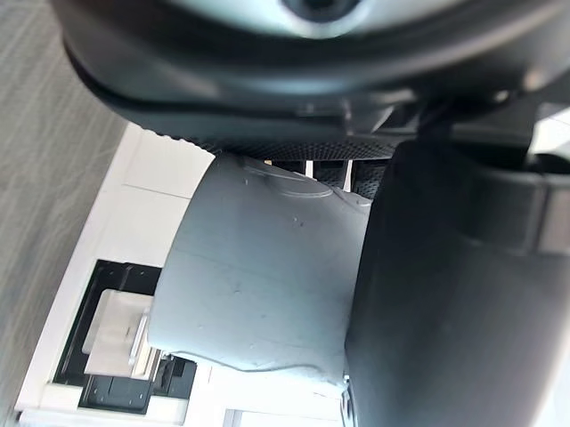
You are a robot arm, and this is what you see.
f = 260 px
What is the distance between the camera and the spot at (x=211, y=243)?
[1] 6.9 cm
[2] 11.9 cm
1

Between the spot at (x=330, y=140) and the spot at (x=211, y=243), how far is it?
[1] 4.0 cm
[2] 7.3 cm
1

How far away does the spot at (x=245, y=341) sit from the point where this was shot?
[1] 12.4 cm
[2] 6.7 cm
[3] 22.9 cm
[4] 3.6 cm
2

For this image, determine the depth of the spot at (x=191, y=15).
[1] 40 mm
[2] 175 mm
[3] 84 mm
1

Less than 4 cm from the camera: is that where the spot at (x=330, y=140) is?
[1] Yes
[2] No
2

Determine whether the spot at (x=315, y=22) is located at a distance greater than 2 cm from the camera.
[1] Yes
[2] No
1

